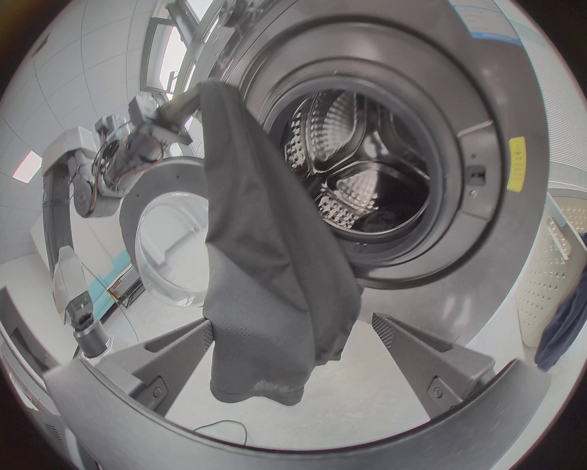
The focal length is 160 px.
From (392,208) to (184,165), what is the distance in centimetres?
51.6

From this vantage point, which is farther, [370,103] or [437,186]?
[370,103]

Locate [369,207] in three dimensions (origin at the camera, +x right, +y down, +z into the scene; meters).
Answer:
(0.271, -0.100, 0.534)

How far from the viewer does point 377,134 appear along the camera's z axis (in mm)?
348

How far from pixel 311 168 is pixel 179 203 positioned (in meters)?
0.456

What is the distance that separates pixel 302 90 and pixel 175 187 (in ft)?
1.061

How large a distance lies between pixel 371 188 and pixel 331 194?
0.521 ft

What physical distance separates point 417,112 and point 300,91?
0.459 ft

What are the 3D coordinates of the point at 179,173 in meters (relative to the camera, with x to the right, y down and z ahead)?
(-0.254, -0.136, 0.292)

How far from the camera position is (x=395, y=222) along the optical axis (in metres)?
0.352

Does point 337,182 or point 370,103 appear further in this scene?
point 337,182

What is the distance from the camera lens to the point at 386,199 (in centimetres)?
47.7

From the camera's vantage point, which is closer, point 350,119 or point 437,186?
point 437,186

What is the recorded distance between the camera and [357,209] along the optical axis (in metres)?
0.566

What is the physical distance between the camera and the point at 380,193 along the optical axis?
0.478m

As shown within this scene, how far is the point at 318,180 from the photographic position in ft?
1.887

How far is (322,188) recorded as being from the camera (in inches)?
23.36

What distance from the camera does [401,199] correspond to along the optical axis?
0.441m

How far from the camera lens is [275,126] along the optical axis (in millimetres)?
231

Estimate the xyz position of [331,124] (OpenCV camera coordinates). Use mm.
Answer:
(116, -343, 428)

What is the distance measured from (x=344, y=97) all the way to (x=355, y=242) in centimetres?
41.0

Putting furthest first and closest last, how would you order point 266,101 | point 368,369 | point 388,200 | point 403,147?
1. point 388,200
2. point 403,147
3. point 368,369
4. point 266,101

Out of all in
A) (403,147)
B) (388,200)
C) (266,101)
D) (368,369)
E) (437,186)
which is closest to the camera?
(437,186)
